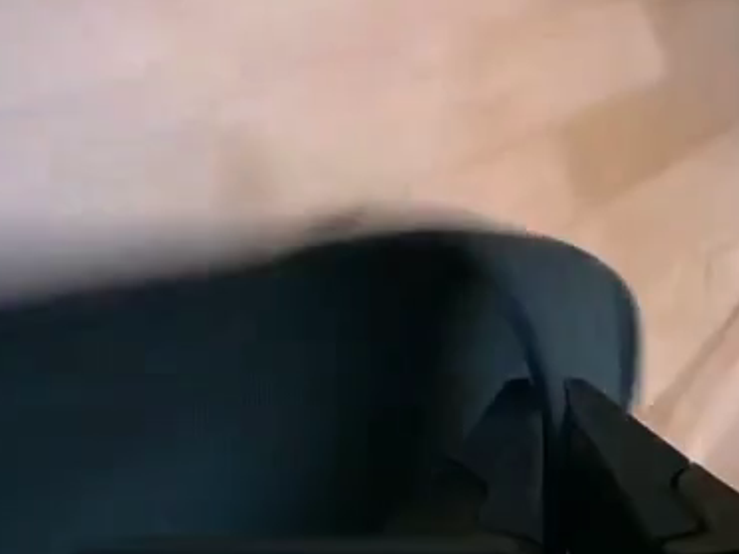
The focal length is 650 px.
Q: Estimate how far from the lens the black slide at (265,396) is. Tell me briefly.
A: From the viewpoint of this photo, the black slide at (265,396) is 18.6 centimeters away.
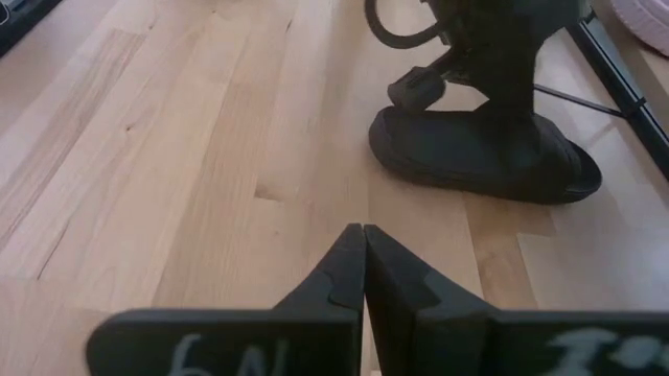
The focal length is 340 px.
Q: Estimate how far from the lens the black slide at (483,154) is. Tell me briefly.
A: From the viewpoint of this photo, the black slide at (483,154) is 31.2 centimeters away.
